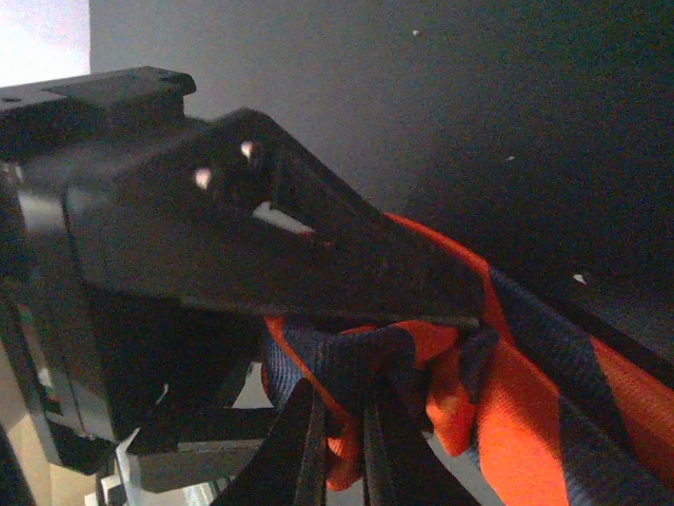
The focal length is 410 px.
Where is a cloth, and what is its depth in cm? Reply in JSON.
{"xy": [560, 422], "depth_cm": 8.8}
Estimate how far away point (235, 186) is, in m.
0.090
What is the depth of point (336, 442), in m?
0.082
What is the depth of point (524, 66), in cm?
9.3
